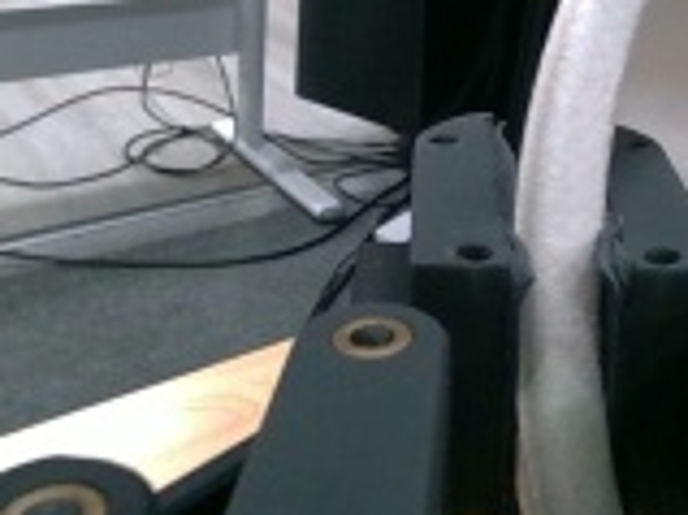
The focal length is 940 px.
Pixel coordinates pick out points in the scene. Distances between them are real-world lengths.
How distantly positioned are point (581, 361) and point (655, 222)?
0.015 m

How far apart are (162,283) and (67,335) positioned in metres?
0.209

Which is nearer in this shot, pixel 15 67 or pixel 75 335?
pixel 75 335

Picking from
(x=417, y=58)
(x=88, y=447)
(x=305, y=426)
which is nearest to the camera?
(x=305, y=426)

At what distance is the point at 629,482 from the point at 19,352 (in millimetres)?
1594

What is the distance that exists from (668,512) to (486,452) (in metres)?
0.018

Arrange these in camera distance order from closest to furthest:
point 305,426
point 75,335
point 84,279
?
point 305,426, point 75,335, point 84,279

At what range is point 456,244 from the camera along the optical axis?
0.286 feet

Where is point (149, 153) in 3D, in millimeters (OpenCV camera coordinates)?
(-432, -237, 2193)

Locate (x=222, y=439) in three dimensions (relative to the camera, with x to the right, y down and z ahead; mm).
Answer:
(-65, 101, 542)

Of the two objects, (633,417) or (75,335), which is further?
(75,335)

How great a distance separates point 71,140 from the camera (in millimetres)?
2223

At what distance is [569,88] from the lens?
0.303 feet

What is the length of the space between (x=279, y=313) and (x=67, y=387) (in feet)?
1.253

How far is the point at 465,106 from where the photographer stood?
1921 mm

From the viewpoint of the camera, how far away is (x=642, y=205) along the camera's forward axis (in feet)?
0.303

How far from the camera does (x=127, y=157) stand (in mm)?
2173

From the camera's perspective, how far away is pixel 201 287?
1.773 meters

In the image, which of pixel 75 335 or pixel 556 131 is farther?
pixel 75 335

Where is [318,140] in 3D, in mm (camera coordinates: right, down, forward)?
(-56, -284, 2292)

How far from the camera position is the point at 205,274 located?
1.810 metres

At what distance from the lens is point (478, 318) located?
8.4 centimetres

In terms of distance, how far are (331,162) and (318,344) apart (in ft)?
7.045
